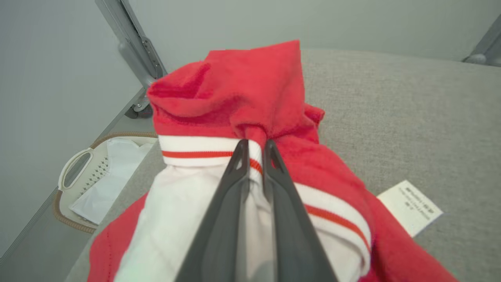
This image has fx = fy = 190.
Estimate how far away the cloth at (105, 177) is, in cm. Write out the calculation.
Actual size ≈ 21.4 cm
Edges: (81, 215), (131, 140)
Size in the image = √((131 − 81)² + (215 − 140)²) = 90 px
Distance = focal length × actual size / size in the image = 190 × 21.4 / 90 = 45.2 cm
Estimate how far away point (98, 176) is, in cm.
51.2
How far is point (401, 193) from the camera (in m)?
0.112
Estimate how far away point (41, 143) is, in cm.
45.4
